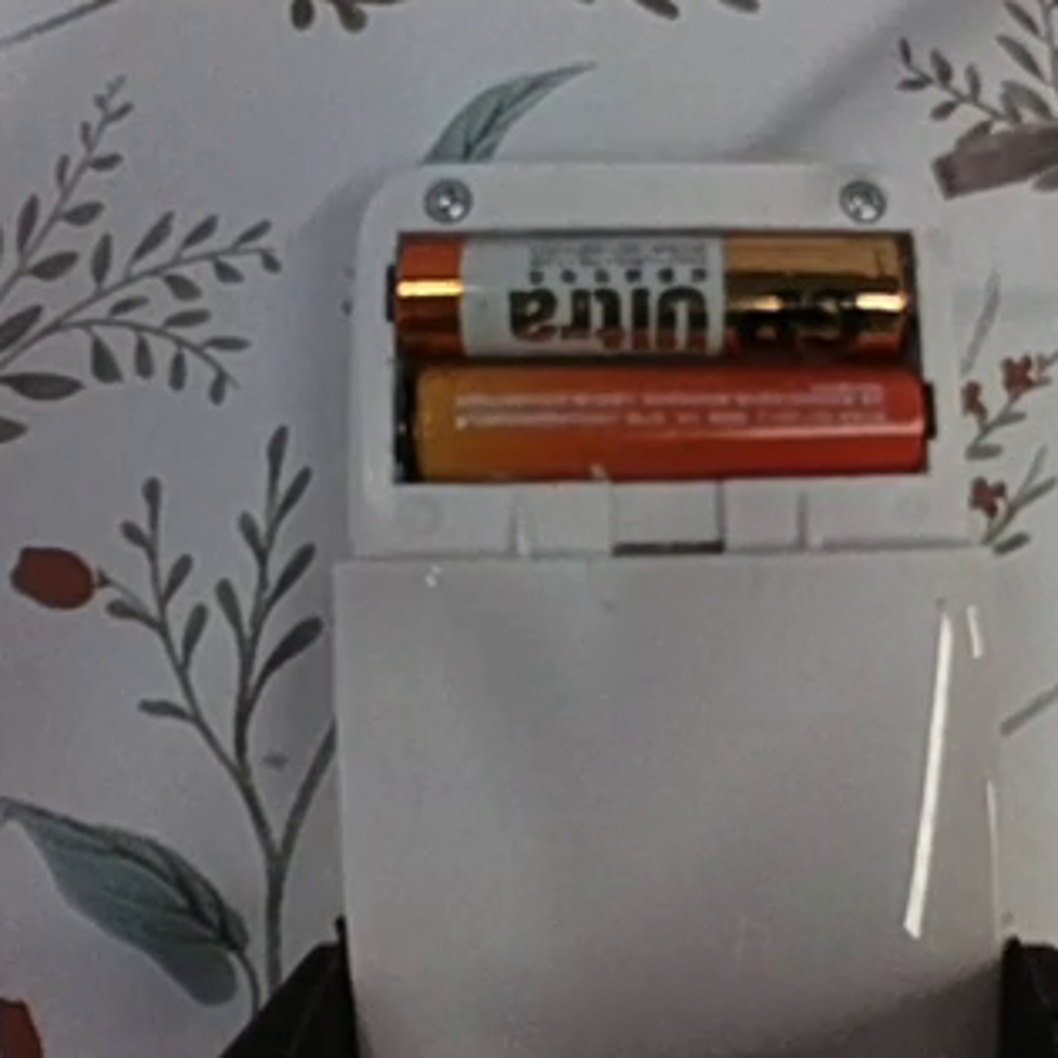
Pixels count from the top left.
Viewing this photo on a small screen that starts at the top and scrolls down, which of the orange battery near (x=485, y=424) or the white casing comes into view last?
The white casing

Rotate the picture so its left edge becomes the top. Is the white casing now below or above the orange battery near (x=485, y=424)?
Below

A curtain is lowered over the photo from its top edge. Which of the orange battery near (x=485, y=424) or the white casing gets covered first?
The orange battery

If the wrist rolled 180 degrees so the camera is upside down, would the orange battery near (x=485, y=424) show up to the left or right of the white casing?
Right

